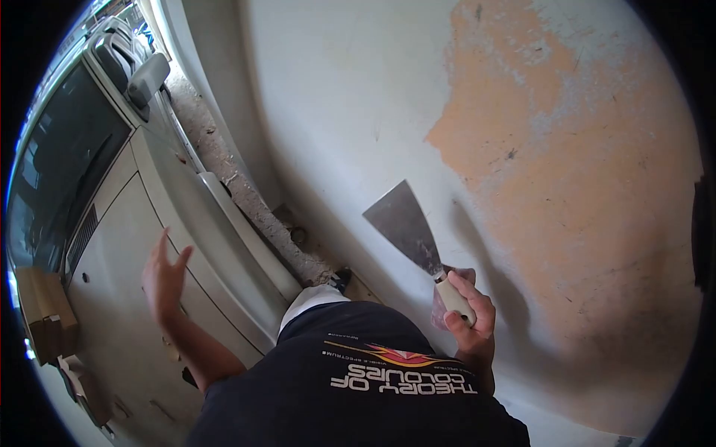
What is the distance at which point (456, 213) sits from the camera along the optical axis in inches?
12.40

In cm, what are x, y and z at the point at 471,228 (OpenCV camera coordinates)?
(16.5, -0.7, 31.2)

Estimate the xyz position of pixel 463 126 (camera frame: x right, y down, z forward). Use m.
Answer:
(0.108, -0.111, 0.204)

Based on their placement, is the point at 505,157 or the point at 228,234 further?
the point at 228,234

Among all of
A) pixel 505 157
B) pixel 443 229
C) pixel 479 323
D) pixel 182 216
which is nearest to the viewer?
pixel 505 157

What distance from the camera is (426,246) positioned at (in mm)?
270

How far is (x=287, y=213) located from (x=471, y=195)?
1564 millimetres

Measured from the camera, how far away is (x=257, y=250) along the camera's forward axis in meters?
0.76

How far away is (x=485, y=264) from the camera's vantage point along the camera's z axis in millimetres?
337

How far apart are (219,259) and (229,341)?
23.4 cm

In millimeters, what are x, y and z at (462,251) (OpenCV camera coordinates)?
(182, 32, 377)

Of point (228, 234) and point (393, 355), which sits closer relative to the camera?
point (393, 355)

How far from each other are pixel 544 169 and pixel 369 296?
1.33 meters

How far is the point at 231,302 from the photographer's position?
0.52 metres

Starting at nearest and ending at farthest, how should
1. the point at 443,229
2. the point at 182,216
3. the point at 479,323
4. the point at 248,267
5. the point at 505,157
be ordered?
the point at 505,157 → the point at 479,323 → the point at 443,229 → the point at 182,216 → the point at 248,267

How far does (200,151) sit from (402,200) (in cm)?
201.6

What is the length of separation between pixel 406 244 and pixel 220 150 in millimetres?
2002

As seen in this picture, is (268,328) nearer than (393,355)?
No

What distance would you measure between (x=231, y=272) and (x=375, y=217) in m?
0.50

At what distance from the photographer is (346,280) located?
1.37m

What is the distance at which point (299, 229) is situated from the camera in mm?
1649

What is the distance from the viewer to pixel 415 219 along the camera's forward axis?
0.879 feet

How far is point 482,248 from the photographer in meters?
0.32
